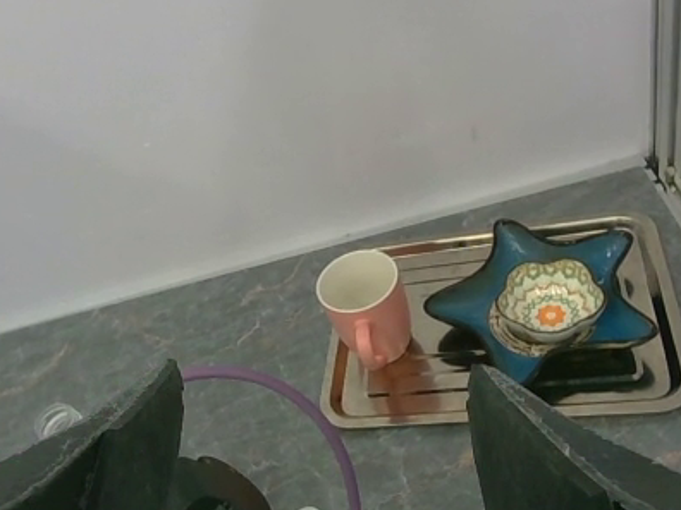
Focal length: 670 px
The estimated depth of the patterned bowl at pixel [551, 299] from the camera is 662 mm.
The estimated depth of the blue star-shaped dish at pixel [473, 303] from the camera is 686 mm.
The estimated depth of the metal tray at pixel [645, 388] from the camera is 591 mm.
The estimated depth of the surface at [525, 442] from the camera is 104 mm.
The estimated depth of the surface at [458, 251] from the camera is 791 mm.
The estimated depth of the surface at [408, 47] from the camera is 735 mm.
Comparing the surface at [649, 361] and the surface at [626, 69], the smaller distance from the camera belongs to the surface at [649, 361].
